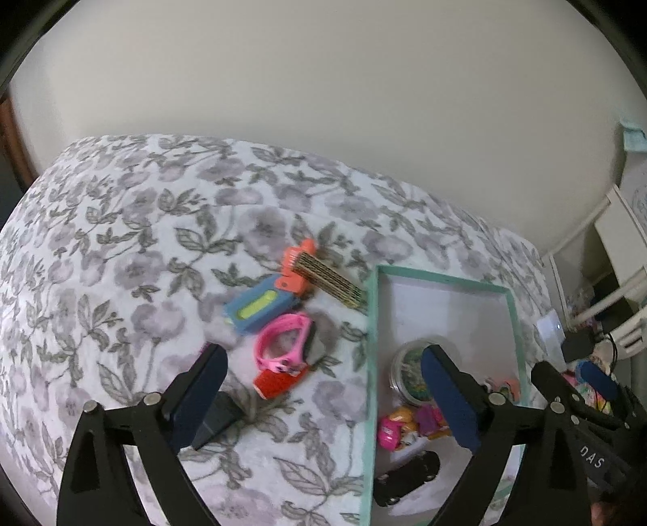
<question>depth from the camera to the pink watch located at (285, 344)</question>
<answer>237 millimeters</answer>
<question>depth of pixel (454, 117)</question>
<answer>290 millimeters</answer>
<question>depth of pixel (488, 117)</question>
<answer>268 millimeters</answer>
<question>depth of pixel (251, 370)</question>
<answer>218 millimeters</answer>
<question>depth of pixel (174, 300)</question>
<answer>233 millimeters</answer>
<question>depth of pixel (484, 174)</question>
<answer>353 millimeters</answer>
